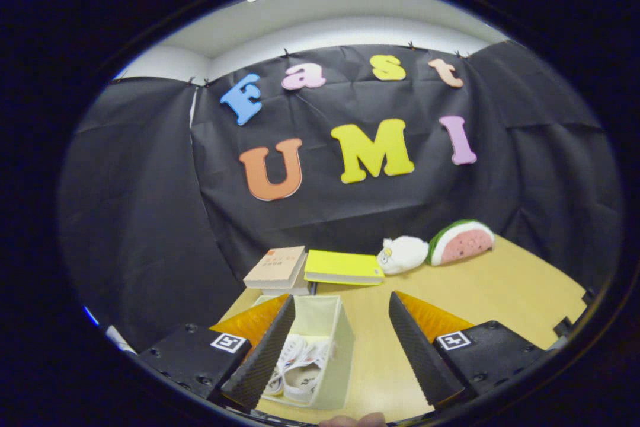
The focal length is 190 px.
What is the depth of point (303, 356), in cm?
32.4
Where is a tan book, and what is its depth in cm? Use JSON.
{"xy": [276, 267], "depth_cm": 62.3}
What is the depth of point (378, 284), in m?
0.603
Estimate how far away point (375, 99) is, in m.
0.756
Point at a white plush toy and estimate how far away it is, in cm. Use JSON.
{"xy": [403, 254], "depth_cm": 63.0}
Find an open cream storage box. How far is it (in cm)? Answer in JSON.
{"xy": [341, 350], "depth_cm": 26.3}
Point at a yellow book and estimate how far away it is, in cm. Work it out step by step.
Pixel: (342, 268)
Edges: (305, 265), (382, 271)
Span in pixels = sqrt((382 - 305)**2 + (271 - 265)**2) = 77 px
Actual span ~ 26.2 cm
Distance = focal length * actual span / span in pixels = 190 * 26.2 / 77 = 64.6 cm
